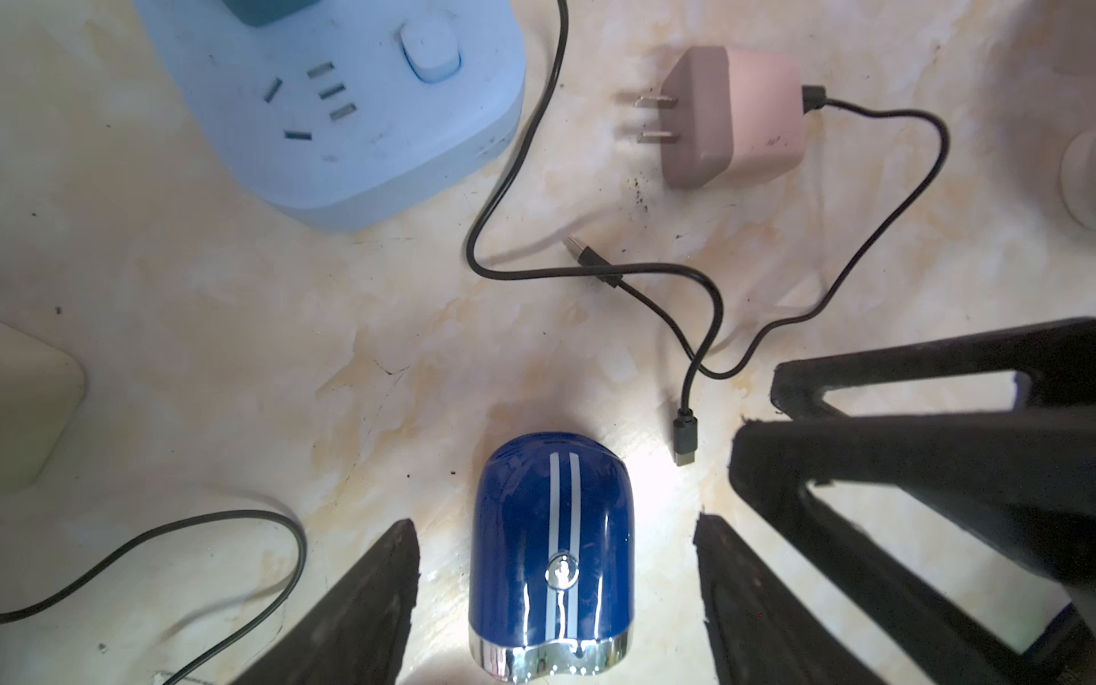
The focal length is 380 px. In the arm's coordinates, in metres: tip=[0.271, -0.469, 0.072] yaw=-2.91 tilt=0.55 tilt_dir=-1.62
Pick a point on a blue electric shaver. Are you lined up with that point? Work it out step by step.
Blue electric shaver: pixel (554, 557)
Spot straight below the gripper: (537, 505)
Gap right in the image ≈ 0.006 m
Gap up in the image ≈ -0.015 m
Image right, in the arm's axes = (cos(yaw), sin(yaw)) = (cos(-2.91), sin(-2.91)) = (-0.973, -0.230)
Image up, in the arm's axes = (-sin(yaw), cos(yaw)) = (0.230, -0.973)
Move = gap right × image right + gap up × image up = 0.006 × (-0.973, -0.230) + (-0.015) × (0.230, -0.973) = (-0.009, 0.013) m
Target = tip + move = (0.271, -0.469) + (-0.009, 0.013) = (0.262, -0.456) m
Distance to move = √((-0.009)² + 0.013²) = 0.016 m
Lined up (within 0.02 m)? 0.016 < 0.02, so yes
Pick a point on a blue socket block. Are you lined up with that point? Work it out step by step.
Blue socket block: pixel (331, 100)
Spot straight below the gripper: (537, 505)
Gap right in the image ≈ -0.061 m
Gap up in the image ≈ 0.116 m
Image right, in the arm's axes = (cos(yaw), sin(yaw)) = (cos(-2.91), sin(-2.91)) = (-0.973, -0.230)
Image up, in the arm's axes = (-sin(yaw), cos(yaw)) = (0.230, -0.973)
Move = gap right × image right + gap up × image up = -0.061 × (-0.973, -0.230) + 0.116 × (0.230, -0.973) = (0.086, -0.099) m
Target = tip + move = (0.271, -0.469) + (0.086, -0.099) = (0.357, -0.568) m
Distance to move = √(0.086² + (-0.099)²) = 0.131 m
Lined up (within 0.02 m)? 0.131 ≥ 0.02, so no
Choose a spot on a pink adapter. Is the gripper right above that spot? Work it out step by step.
Pink adapter: pixel (735, 116)
Spot straight below the gripper: (537, 505)
Gap right in the image ≈ 0.073 m
Gap up in the image ≈ 0.125 m
Image right, in the arm's axes = (cos(yaw), sin(yaw)) = (cos(-2.91), sin(-2.91)) = (-0.973, -0.230)
Image up, in the arm's axes = (-sin(yaw), cos(yaw)) = (0.230, -0.973)
Move = gap right × image right + gap up × image up = 0.073 × (-0.973, -0.230) + 0.125 × (0.230, -0.973) = (-0.042, -0.138) m
Target = tip + move = (0.271, -0.469) + (-0.042, -0.138) = (0.229, -0.607) m
Distance to move = √((-0.042)² + (-0.138)²) = 0.144 m
Lined up (within 0.02 m)? 0.144 ≥ 0.02, so no
